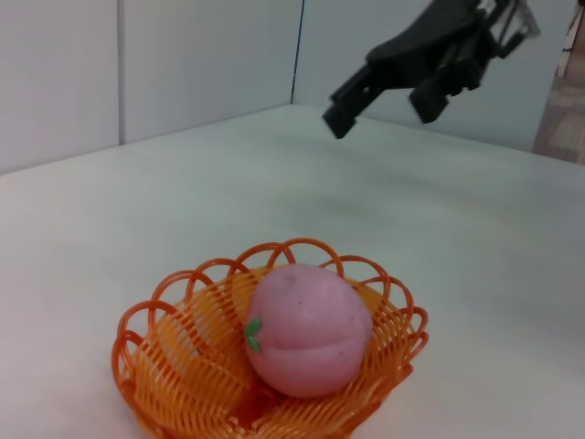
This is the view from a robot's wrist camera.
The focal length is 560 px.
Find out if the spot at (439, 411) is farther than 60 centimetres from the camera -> nope
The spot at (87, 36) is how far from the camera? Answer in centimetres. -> Estimated at 49.7 centimetres.
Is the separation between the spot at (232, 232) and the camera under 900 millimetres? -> yep
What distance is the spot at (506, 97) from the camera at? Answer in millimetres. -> Its depth is about 744 millimetres.
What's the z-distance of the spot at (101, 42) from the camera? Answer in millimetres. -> Somewhere near 511 millimetres.
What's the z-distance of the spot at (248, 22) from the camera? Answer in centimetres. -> It's roughly 69.8 centimetres from the lens.
